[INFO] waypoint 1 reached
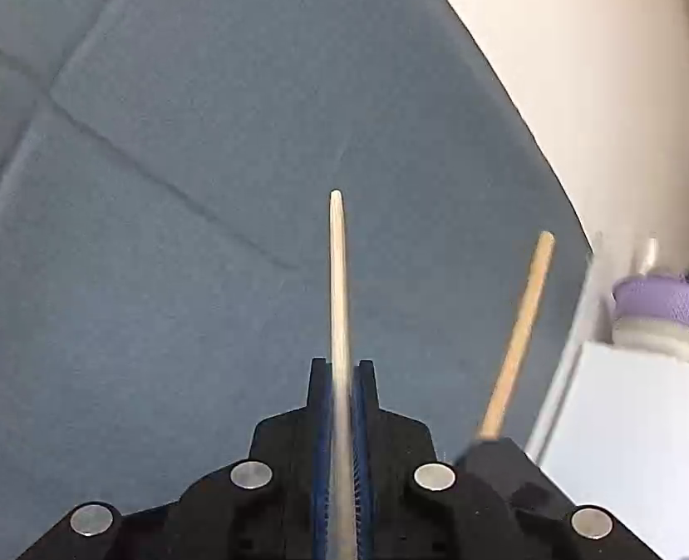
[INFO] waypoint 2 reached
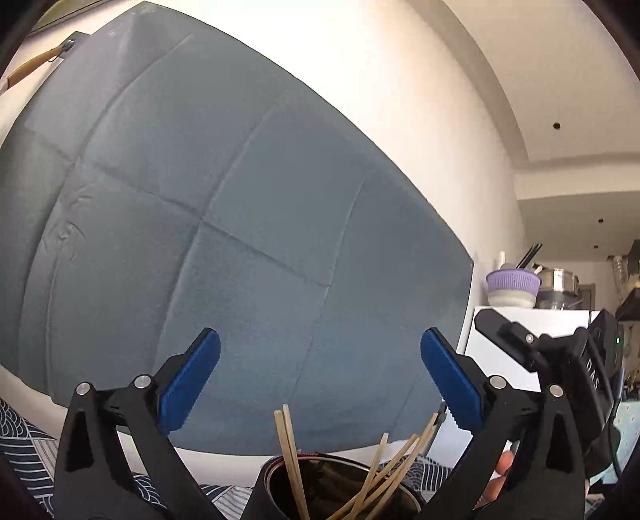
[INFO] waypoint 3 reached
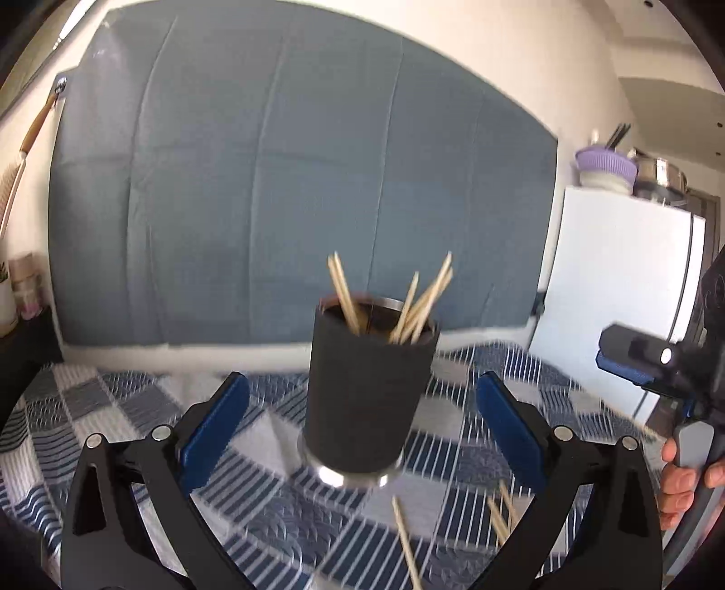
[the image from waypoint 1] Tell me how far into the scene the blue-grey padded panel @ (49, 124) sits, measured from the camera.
0.226 m
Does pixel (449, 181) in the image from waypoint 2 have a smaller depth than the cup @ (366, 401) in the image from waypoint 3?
no
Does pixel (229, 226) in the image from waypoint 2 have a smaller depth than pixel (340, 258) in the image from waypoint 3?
yes
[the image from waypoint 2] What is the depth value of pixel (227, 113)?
0.280 m
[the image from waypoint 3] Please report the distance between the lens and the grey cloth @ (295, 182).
0.379 m
